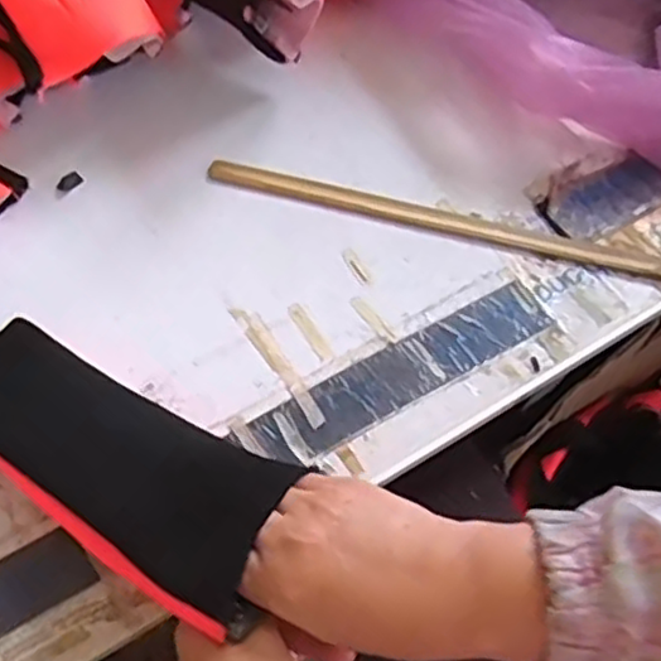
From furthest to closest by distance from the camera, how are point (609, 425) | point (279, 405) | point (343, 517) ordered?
1. point (609, 425)
2. point (279, 405)
3. point (343, 517)

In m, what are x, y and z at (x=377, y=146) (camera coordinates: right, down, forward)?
(0.033, -0.134, 0.602)

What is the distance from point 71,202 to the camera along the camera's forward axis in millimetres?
548

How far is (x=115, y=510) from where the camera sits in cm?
41.1

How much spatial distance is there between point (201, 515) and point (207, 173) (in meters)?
0.267

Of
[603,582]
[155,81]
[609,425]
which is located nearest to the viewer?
[603,582]

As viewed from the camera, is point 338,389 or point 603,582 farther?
point 338,389

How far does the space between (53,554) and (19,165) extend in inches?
10.72

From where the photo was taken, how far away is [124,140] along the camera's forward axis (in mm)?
580

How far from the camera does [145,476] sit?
422 millimetres

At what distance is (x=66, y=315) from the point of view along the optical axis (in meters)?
0.512

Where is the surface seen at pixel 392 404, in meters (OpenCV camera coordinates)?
(0.038, 0.046, 0.504)

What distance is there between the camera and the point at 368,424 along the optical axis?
0.496m

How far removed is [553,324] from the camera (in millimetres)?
544

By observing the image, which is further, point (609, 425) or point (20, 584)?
point (609, 425)

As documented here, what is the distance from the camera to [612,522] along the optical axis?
0.343 metres

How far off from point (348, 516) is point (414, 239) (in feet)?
0.818

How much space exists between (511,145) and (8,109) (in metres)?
0.371

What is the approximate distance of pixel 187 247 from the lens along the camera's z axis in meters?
0.545

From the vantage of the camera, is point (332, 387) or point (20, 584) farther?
point (332, 387)

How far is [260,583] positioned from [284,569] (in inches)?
0.53

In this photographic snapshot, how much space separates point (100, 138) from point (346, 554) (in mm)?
368

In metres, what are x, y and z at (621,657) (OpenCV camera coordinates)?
(0.115, 0.131, 0.328)
